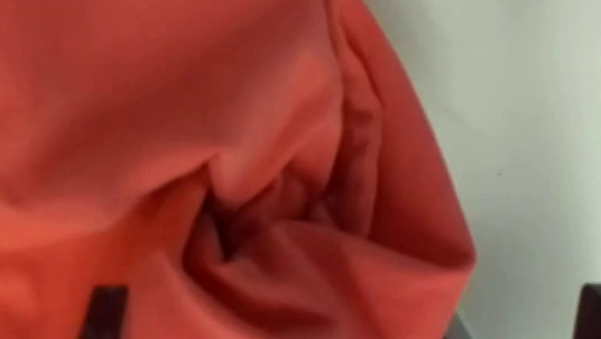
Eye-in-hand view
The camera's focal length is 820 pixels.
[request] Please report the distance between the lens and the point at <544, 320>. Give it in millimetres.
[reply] I'd estimate 398 mm.
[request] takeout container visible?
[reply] no
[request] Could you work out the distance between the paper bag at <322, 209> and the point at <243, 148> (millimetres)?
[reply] There isn't a paper bag in this view.
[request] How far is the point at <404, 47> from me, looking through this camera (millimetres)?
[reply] 277 mm from the camera.
